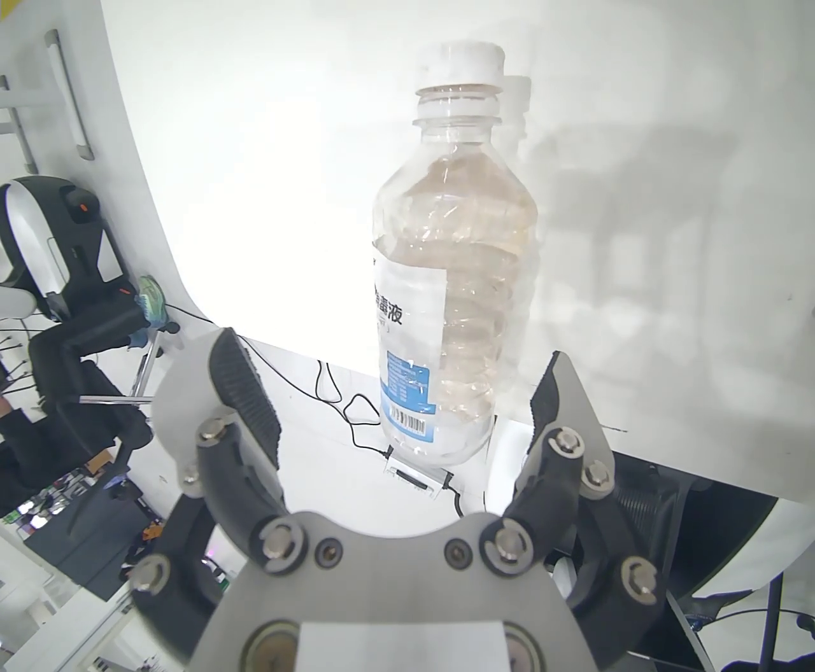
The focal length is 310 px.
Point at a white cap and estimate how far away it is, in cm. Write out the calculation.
Pixel: (461, 66)
Edges: (459, 41), (461, 84)
Size in pixels = √((461 - 459)² + (84 - 41)²) = 43 px
Real size ≈ 1.2 cm
Depth = focal length · real size / size in pixels = 310 · 1.2 / 43 = 8.7 cm
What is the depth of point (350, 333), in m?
0.229
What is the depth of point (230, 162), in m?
0.196
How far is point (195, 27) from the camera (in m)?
0.159
